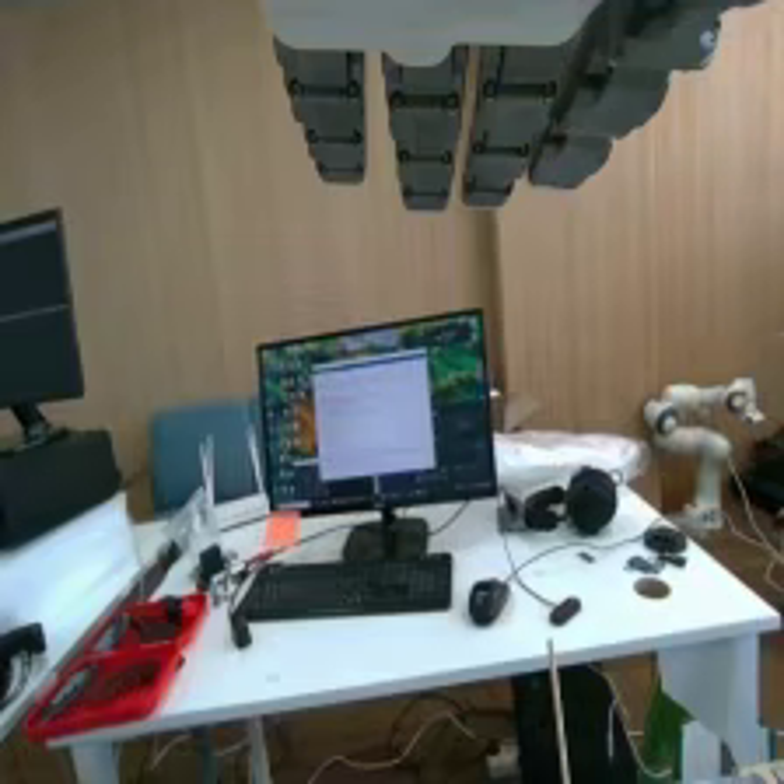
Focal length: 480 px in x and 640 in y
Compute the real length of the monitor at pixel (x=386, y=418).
roughly 0.536 meters
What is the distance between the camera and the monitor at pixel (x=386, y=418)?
roughly 1.125 meters
